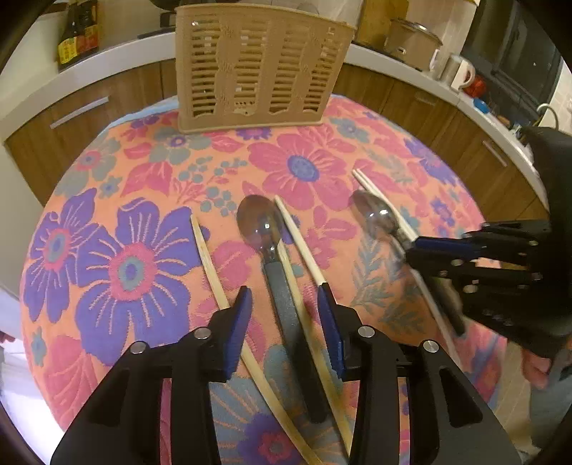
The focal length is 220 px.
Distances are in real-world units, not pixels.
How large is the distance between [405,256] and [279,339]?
119mm

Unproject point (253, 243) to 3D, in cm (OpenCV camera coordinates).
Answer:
(-2.2, 0.4, 14.9)

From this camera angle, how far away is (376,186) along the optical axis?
8.48 inches

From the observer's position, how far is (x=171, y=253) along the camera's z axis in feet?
0.444

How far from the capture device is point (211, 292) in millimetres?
128

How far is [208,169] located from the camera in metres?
0.182

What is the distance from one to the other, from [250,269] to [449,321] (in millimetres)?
178

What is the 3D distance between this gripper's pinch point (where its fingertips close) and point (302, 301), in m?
0.014

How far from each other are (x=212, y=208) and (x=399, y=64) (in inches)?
24.63

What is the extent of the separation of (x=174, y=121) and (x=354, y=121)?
0.259 m

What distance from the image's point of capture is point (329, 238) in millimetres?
167

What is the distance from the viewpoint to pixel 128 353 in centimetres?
5.4

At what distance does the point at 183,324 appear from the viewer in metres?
0.114

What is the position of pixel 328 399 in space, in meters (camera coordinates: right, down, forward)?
(0.025, 0.095, 0.102)

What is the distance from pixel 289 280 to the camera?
139 millimetres

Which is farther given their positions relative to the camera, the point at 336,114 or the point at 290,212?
the point at 336,114

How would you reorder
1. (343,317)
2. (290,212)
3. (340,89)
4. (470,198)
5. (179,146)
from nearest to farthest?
(343,317) → (290,212) → (179,146) → (470,198) → (340,89)

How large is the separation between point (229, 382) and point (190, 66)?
0.829 feet

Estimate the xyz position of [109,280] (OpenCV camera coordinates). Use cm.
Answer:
(-12.1, 3.0, 11.4)

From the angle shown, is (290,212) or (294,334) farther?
(290,212)

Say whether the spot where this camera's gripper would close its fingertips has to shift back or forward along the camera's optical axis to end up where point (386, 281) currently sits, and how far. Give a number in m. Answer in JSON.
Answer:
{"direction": "forward", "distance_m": 0.026}

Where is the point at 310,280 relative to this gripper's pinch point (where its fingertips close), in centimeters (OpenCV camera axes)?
(1.7, -0.6, 1.5)

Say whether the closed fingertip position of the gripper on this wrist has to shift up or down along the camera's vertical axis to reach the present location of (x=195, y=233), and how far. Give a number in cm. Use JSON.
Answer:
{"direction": "up", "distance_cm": 3.7}

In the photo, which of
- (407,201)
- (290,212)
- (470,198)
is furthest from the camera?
(470,198)

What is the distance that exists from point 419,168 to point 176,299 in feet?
1.084

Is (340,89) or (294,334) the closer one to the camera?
(294,334)

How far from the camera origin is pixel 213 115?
0.664 feet
